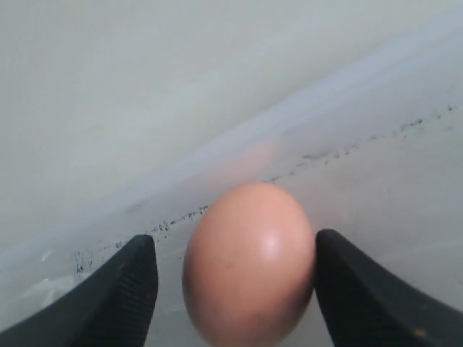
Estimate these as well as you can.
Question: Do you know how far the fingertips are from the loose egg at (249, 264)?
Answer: 18 millimetres.

